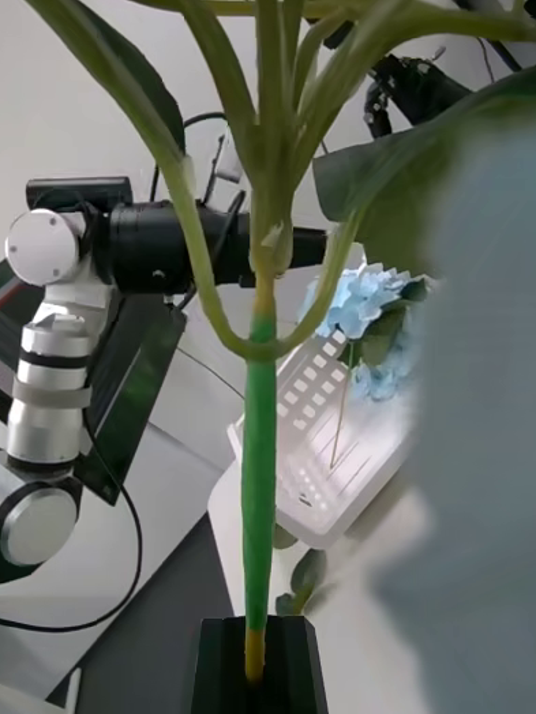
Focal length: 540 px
**Question:** Not the pixel distance, the real one: how far is the point at (289, 513) from the point at (197, 393)? Report lengths in cm. Leave out the unit.
**Answer:** 185.3

**Question:** Not the pixel distance, the real one: how far is the point at (70, 111) from the point at (115, 154)? Report lengths in cm. Leave out the unit.
**Answer:** 21.7

**Question:** Not the pixel distance, the real one: how far is the point at (322, 597) from the point at (382, 75)? Report lengths in cm. Leave out the unit.
**Answer:** 91.2

**Question:** Would you say the point at (322, 597) lies more than 36 centimeters from where the camera is? Reply YES or NO.
**Answer:** YES.

**Question:** what is distance of the point at (382, 75) to the camera
Report lengths in cm. Leave out the unit.
**Answer:** 101.7

**Question:** does the point at (115, 154) exceed 400 centimeters in distance from the camera
Reply YES or NO.
**Answer:** NO.

**Question:** The point at (70, 111) further away than the point at (197, 393)? Reply YES or NO.
**Answer:** NO.

